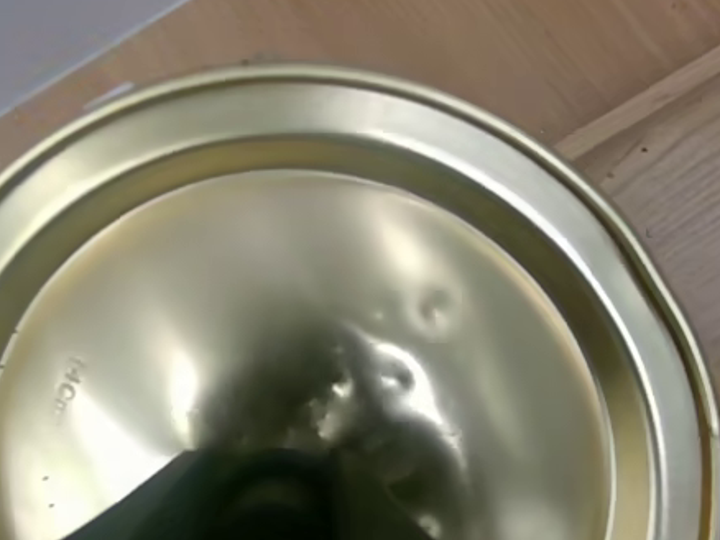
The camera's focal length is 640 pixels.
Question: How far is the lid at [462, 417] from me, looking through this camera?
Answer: It's roughly 14.2cm from the lens.

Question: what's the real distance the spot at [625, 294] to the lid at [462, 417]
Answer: Looks like 4.4cm.

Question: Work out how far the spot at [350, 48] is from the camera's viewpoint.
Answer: It's about 26.7cm away.

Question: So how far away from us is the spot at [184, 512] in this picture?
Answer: Approximately 9.8cm.

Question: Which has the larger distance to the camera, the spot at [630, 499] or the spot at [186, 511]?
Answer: Farther: the spot at [630, 499]

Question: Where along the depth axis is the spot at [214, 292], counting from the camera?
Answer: Looks like 14.3cm.

